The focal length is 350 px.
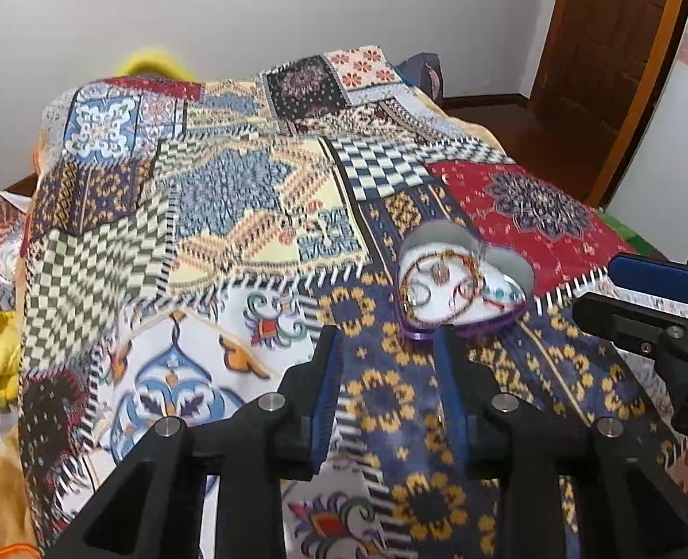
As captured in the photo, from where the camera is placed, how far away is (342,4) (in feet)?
3.621

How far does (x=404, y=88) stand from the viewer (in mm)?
636

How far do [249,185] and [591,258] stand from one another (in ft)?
1.060

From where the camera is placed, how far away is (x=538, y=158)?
59.46 inches

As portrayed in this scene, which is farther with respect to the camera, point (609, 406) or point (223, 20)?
point (223, 20)

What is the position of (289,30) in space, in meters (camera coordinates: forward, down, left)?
(1.124, -0.961, 0.247)

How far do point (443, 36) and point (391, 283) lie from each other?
166.9 cm

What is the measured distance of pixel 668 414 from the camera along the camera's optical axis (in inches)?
6.00

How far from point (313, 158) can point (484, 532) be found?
35.4cm

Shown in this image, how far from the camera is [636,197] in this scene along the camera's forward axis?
88.6 cm

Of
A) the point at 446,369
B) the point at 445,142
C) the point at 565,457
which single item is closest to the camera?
the point at 565,457

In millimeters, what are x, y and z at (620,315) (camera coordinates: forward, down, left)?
(107, 17, -107)

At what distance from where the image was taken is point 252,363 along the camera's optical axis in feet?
0.711

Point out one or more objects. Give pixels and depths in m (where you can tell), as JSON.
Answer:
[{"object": "wooden door", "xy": [619, 21], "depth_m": 0.938}, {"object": "red-and-gold bracelet", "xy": [447, 279]}, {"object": "patchwork bedspread", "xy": [217, 199], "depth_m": 0.319}, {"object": "heart-shaped purple tin", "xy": [482, 326], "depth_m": 0.201}]

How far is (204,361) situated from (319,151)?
0.834ft

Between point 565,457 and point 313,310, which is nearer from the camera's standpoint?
point 565,457

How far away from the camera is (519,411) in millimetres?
70

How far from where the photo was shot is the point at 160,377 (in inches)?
7.35
